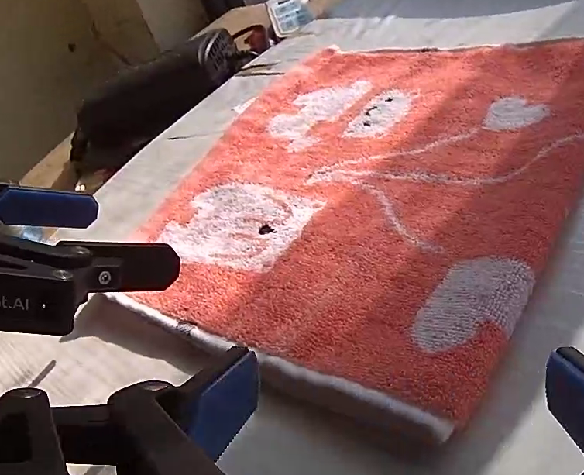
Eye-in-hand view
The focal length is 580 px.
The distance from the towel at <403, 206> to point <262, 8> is 637 millimetres.
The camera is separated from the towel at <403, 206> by 264 millimetres.
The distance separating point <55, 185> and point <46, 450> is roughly 577 millimetres.
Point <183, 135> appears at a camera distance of 452 millimetres.
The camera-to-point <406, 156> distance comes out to 292 millimetres.
